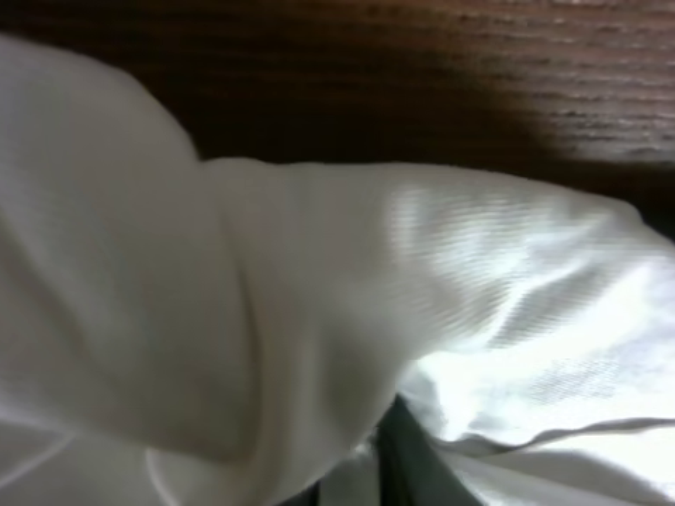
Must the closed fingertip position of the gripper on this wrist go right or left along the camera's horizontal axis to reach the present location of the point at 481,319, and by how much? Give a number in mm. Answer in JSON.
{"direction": "right", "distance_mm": 20}

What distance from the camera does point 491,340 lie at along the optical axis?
0.231 feet

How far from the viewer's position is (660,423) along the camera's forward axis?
0.286 ft

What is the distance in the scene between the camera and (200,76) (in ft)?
0.20

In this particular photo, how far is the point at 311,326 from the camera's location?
2.68 inches

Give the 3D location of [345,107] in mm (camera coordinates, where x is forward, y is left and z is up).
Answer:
(65, -1, 21)

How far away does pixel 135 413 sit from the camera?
2.73 inches

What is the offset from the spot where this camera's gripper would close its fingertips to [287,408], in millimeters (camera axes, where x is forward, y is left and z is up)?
(-24, 10, 10)

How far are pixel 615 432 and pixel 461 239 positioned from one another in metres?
0.06

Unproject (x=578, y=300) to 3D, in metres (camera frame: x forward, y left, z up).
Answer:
(0.069, -0.037, -0.007)

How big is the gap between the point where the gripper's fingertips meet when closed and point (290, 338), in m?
0.04

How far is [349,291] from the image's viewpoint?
6.6 cm

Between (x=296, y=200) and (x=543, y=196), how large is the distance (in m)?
0.04

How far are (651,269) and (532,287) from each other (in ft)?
0.06

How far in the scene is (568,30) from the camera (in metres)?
0.06

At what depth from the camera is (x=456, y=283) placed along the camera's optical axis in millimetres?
67

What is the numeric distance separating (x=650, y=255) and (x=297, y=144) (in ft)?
0.18

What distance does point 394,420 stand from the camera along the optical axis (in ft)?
0.25

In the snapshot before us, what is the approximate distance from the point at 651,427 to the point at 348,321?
6.9 centimetres

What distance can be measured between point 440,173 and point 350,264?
0.71 inches

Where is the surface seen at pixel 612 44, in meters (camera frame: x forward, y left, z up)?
(0.063, -0.039, 0.030)
